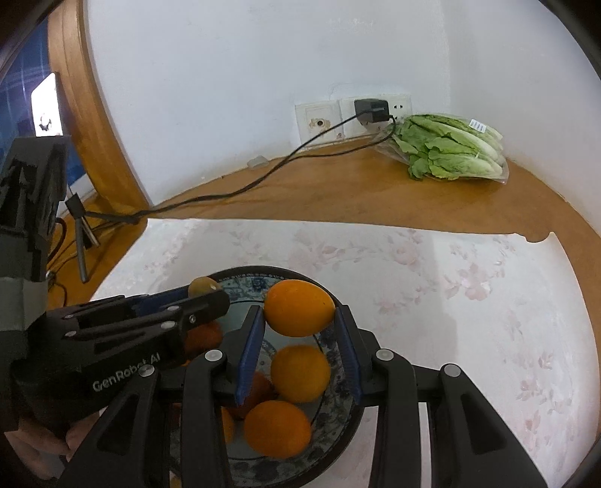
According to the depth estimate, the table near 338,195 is 11.4 in from the camera.
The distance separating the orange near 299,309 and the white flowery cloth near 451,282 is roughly 5.3 in.
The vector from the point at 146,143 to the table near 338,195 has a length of 14.1 in.
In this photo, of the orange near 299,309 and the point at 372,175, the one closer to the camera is the orange near 299,309.
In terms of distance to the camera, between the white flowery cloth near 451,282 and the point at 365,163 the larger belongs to the point at 365,163.
